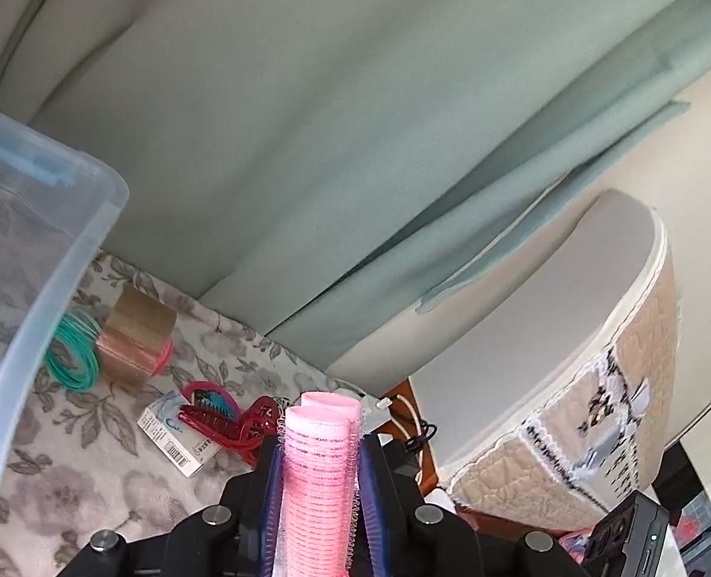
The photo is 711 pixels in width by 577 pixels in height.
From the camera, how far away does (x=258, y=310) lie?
17.88 inches

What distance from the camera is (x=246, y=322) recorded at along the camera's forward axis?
1.536 feet

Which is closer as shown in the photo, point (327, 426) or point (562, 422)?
point (327, 426)

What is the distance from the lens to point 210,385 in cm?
36.8

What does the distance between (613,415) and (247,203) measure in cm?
56.8

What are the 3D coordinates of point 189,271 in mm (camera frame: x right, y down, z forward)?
(-197, -26, 411)

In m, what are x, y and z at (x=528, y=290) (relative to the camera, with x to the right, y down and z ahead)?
(0.246, -0.004, 0.486)

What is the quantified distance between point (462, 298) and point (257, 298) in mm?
297

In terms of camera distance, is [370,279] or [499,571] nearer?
[499,571]

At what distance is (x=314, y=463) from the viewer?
0.318ft

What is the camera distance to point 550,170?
1.206ft

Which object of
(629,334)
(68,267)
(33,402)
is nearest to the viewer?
(68,267)

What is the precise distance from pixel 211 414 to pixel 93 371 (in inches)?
4.60

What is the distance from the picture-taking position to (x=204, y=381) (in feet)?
1.197

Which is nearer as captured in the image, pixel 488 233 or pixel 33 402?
pixel 33 402

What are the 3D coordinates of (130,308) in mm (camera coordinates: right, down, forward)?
(-179, 10, 257)

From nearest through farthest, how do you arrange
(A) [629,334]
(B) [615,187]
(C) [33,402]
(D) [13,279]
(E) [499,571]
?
(E) [499,571] → (C) [33,402] → (D) [13,279] → (A) [629,334] → (B) [615,187]

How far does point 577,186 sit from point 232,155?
39.5cm

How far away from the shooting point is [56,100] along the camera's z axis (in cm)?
24.4

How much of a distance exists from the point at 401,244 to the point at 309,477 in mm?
357

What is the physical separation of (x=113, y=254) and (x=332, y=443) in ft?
1.306

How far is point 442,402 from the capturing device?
1.600ft

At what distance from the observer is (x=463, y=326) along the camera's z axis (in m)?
0.556
